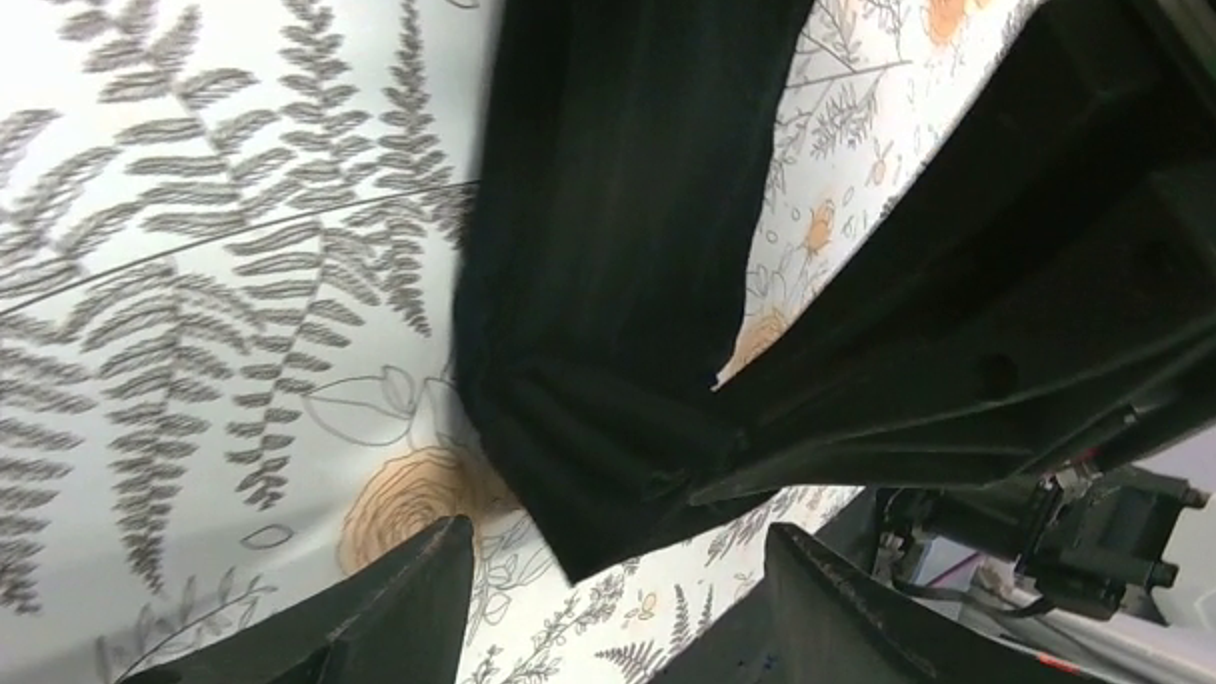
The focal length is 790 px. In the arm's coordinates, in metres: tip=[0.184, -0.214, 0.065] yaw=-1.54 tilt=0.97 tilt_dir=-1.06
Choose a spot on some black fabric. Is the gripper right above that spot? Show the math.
Black fabric: pixel (643, 67)
Going straight down, the gripper lands at: (507, 489)
Offset right in the image ≈ 0.052 m
Offset up in the image ≈ 0.078 m
Image right, in the arm's axes = (cos(yaw), sin(yaw)) = (cos(-1.54), sin(-1.54)) = (0.031, -1.000)
Image up, in the arm's axes = (-sin(yaw), cos(yaw)) = (1.000, 0.031)
Move = offset right × image right + offset up × image up = 0.052 × (0.031, -1.000) + 0.078 × (1.000, 0.031) = (0.080, -0.050) m
Target = tip + move = (0.184, -0.214) + (0.080, -0.050) = (0.264, -0.264) m
Length of the move = √(0.080² + (-0.050)²) = 0.094 m
Lined up (within 0.02 m)? 0.094 ≥ 0.02, so no
